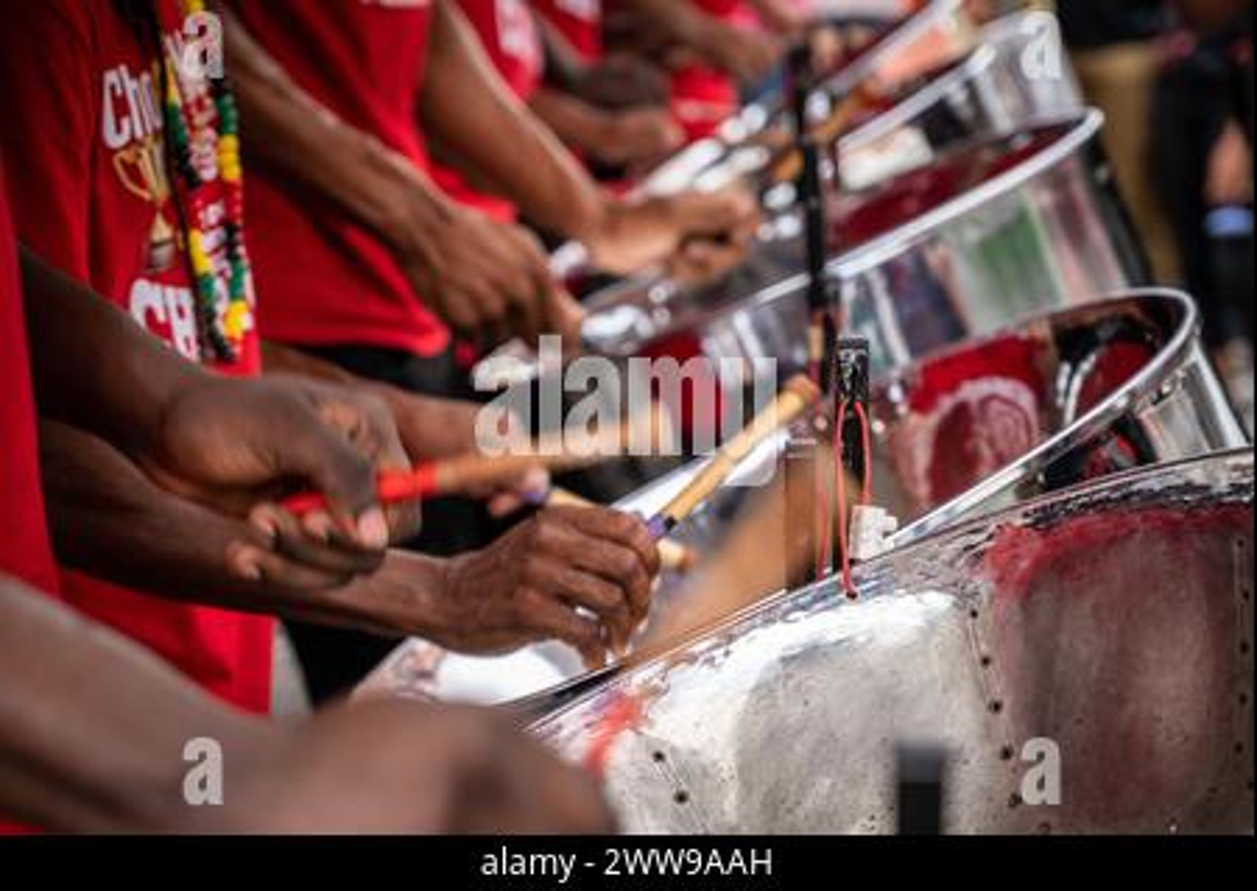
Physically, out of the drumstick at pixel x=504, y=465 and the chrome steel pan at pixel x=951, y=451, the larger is the chrome steel pan.
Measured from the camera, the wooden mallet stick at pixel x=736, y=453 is 2.14 metres away.
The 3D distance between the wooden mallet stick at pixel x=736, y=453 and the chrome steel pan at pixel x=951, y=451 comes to 0.21 metres.
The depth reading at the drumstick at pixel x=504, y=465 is 2.03 metres.
